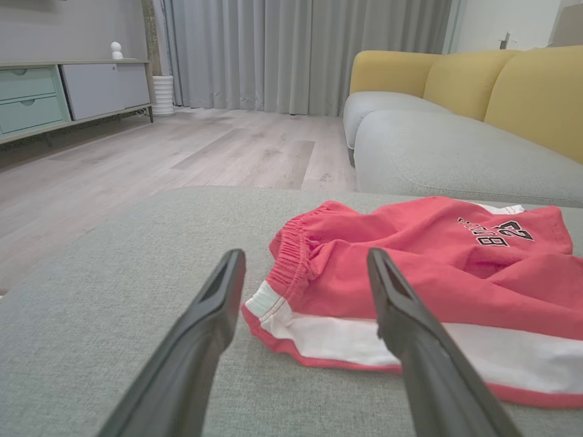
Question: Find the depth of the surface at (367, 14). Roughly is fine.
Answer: Approximately 333 cm

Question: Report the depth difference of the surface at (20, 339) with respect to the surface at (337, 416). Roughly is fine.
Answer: Approximately 5 cm

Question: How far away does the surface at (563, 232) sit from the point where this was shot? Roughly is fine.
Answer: Approximately 28 cm

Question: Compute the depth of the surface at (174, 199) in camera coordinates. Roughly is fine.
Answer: Approximately 45 cm

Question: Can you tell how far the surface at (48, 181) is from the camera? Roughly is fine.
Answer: Approximately 151 cm

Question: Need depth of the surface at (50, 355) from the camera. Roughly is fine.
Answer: Approximately 20 cm

